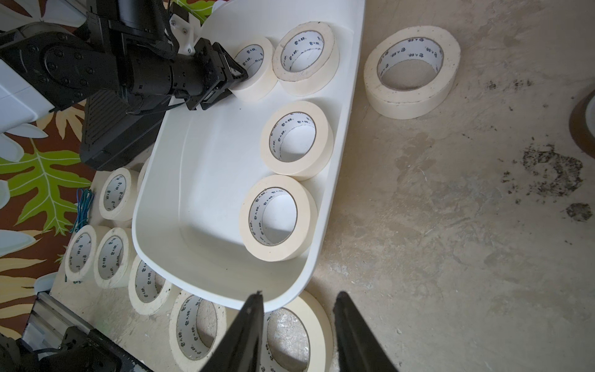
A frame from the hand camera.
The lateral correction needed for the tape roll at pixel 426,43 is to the right.
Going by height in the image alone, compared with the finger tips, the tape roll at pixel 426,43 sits higher.
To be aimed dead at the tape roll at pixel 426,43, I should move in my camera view up.
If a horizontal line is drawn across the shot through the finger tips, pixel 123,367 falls below it.
